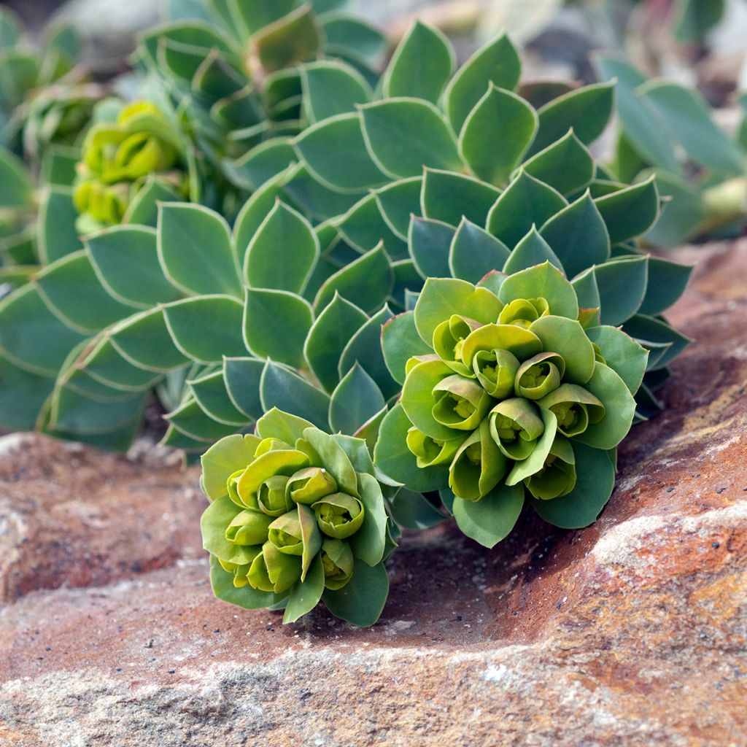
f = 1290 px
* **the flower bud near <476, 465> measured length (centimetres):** 2.2
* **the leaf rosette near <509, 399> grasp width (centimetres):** 7.4
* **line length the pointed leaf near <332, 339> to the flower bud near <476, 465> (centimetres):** 6.4
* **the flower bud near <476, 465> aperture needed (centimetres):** 1.4
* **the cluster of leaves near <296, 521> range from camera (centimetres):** 33.5
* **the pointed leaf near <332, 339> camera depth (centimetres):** 37.6
